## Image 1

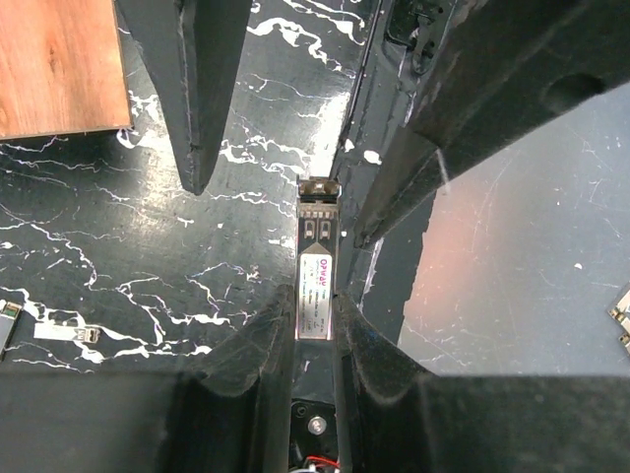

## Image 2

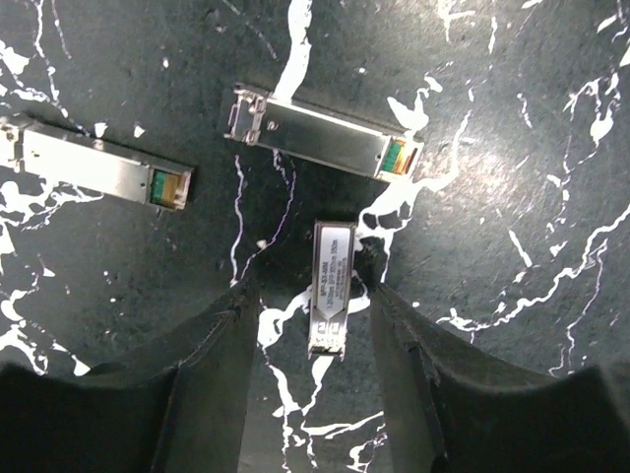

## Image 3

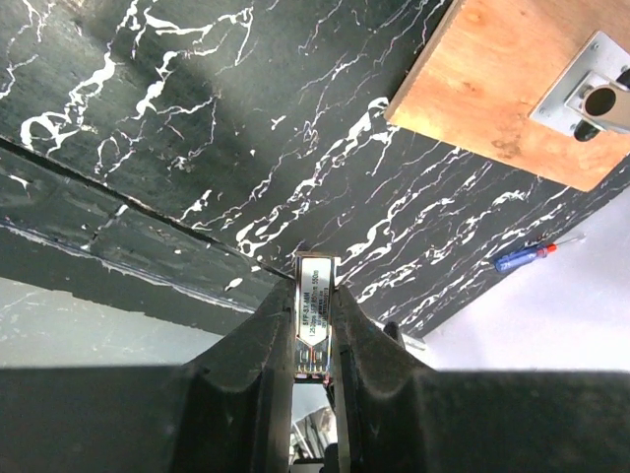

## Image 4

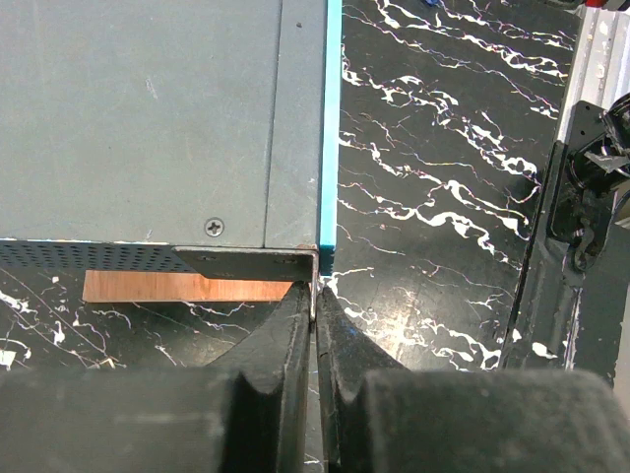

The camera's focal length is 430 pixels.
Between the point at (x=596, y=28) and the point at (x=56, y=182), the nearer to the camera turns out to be the point at (x=56, y=182).
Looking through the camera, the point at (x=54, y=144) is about 12.7 centimetres away.
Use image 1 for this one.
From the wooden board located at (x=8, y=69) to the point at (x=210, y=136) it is 38.4 centimetres.
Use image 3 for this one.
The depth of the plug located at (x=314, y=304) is 14.0 centimetres.
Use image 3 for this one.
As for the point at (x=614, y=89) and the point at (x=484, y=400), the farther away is the point at (x=614, y=89).
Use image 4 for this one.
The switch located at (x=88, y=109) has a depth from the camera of 13.0 centimetres.
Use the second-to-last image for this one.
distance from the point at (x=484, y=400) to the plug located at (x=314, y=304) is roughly 10.9 centimetres
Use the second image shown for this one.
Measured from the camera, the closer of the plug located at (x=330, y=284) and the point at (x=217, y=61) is the point at (x=217, y=61).
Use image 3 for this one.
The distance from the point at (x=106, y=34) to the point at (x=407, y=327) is 65.8 centimetres.
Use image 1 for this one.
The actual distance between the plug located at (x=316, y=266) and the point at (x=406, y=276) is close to 36.8 centimetres.
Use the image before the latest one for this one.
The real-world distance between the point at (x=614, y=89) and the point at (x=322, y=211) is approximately 30.6 centimetres.
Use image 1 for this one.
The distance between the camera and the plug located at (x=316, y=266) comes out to 13.6 centimetres.
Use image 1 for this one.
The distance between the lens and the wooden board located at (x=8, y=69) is 38.3 centimetres.
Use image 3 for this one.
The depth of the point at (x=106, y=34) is 27.1 centimetres.
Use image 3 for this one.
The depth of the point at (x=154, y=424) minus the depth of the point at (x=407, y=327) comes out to -74.5 centimetres.
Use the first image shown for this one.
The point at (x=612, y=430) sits 3.0 centimetres from the camera.
